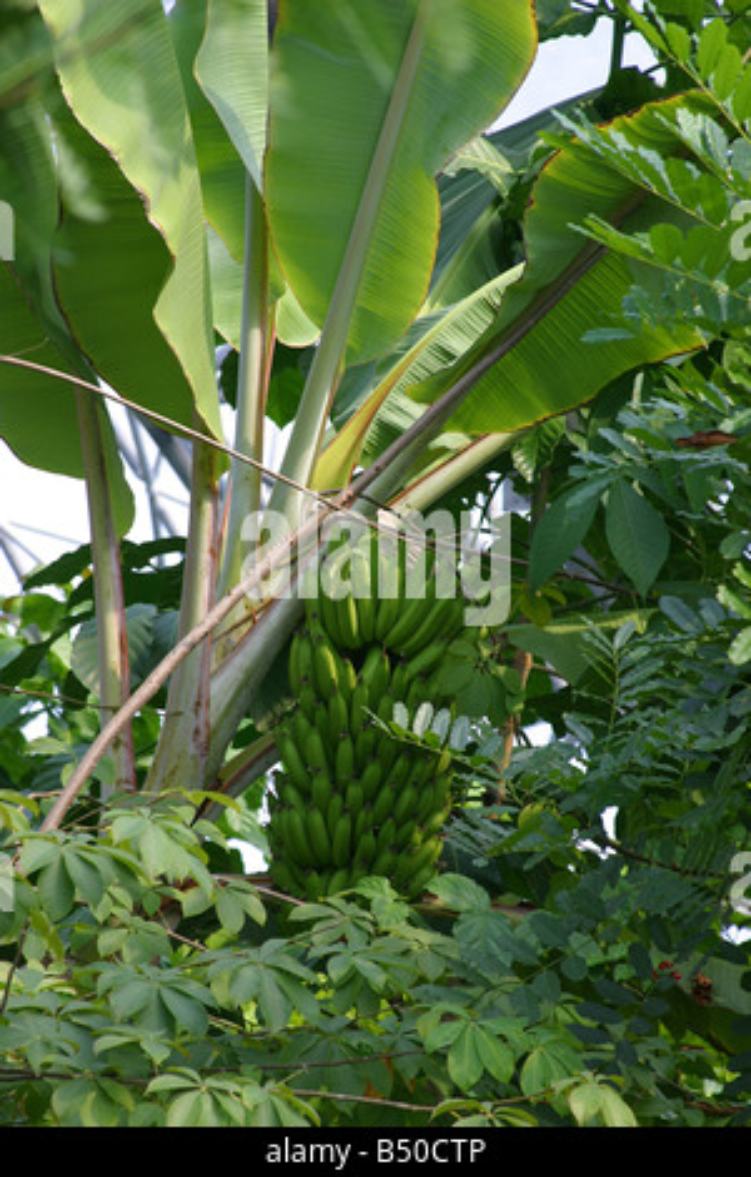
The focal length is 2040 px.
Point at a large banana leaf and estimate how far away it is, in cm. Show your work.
Pixel: (567, 299)
Edge pixels: (504, 429), (672, 98)
Span in pixels = sqrt((672 - 504)^2 + (429 - 98)^2) = 371 px
Actual span ≈ 82.2 cm
Distance from the camera = focal length * actual span / span in pixels = 2040 * 82.2 / 371 = 452.0 cm
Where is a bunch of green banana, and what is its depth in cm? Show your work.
Pixel: (356, 755)
Edge pixels: (341, 890), (391, 549)
Span in pixels = sqrt((391 - 341)^2 + (890 - 549)^2) = 345 px
Actual span ≈ 71.1 cm
Distance from the camera = focal length * actual span / span in pixels = 2040 * 71.1 / 345 = 420.4 cm
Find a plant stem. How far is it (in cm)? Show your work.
Pixel: (249, 386)
Edge pixels: (224, 592), (249, 176)
Span in pixels = sqrt((249 - 224)^2 + (592 - 176)^2) = 417 px
Actual span ≈ 96.8 cm
Distance from the camera = focal length * actual span / span in pixels = 2040 * 96.8 / 417 = 473.6 cm
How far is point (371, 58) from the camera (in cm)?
448.0
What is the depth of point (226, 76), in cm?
476.1
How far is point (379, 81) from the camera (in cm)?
449.2
